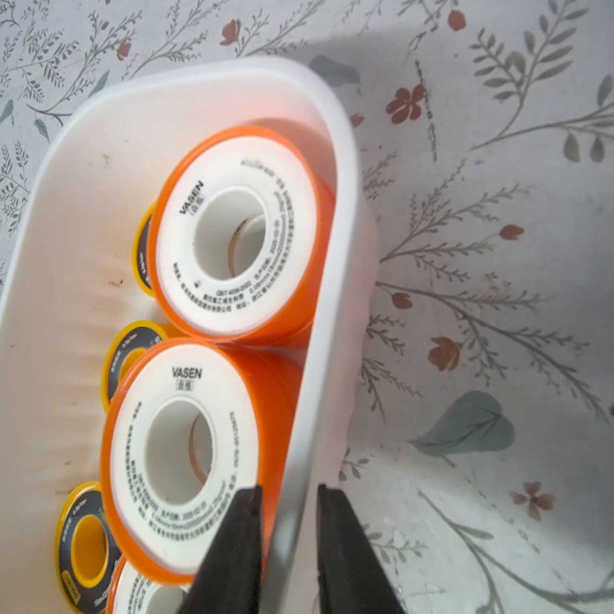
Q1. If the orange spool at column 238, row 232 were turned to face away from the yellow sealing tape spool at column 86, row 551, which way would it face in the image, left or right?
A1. right

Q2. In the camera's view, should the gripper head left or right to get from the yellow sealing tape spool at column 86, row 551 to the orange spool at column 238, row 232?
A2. right

